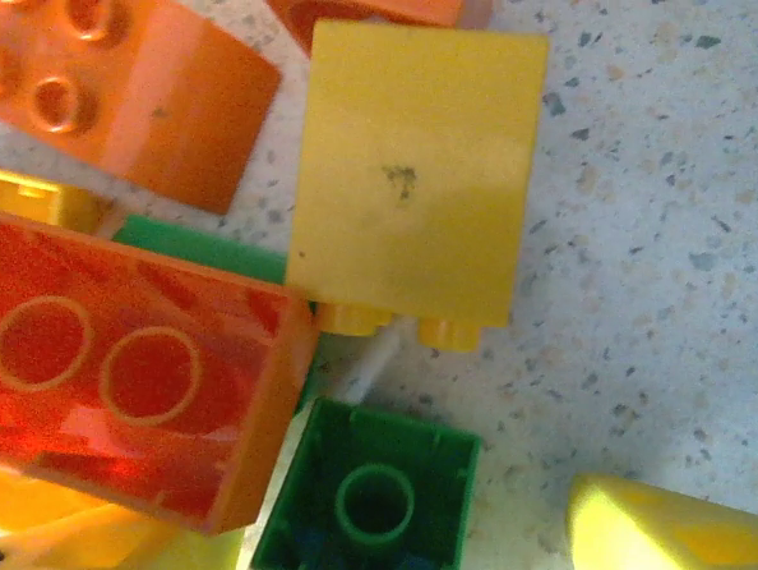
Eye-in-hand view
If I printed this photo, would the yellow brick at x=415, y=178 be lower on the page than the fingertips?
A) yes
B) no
B
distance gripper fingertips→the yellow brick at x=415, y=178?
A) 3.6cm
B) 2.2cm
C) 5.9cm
C
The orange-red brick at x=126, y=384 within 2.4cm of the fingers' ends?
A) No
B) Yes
A
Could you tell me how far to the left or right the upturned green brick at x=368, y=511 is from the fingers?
0.7cm left.
